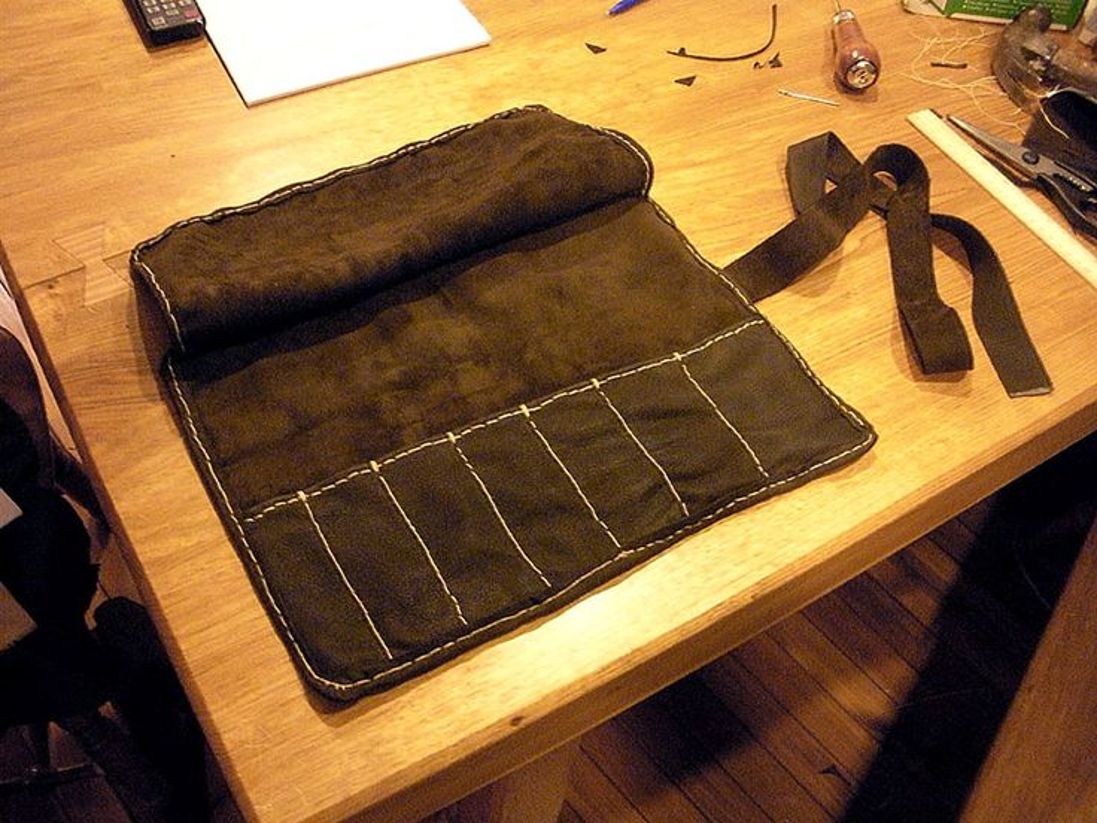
the rolled leather top seen at <382, 224> span: 0.350 metres
lens-to-rolled leather top seen at <382, 224> distance: 1.103 metres
